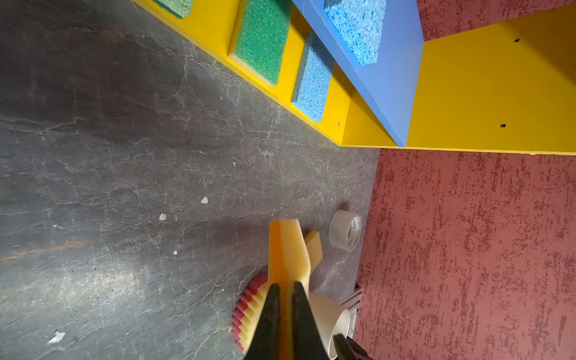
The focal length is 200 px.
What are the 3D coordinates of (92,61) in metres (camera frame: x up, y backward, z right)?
(0.091, -0.167, -0.159)

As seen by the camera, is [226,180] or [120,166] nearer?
[120,166]

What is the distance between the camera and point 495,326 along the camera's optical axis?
518 mm

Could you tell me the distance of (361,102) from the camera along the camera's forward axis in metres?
0.46

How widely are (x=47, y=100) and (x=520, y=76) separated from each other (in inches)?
21.98

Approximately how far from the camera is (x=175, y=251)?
23.5 cm

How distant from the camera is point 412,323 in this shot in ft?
2.06

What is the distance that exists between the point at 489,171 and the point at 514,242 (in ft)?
0.59

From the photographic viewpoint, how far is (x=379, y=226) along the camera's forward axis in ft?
2.40

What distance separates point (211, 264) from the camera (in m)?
0.27

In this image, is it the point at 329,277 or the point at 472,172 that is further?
the point at 472,172

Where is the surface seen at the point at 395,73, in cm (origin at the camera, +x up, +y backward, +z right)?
(14.2, -29.2, 15.8)

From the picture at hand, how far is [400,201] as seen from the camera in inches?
27.65

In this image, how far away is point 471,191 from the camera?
588mm

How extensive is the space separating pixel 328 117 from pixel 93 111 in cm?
35.7

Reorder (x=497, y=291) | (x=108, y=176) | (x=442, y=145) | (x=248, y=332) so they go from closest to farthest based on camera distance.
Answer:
(x=108, y=176)
(x=248, y=332)
(x=442, y=145)
(x=497, y=291)

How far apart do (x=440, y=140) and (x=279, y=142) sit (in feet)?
0.93

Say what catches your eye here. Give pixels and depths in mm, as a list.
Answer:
- round smiley sponge (249,308): 299 mm
- white mug (327,321): 347 mm
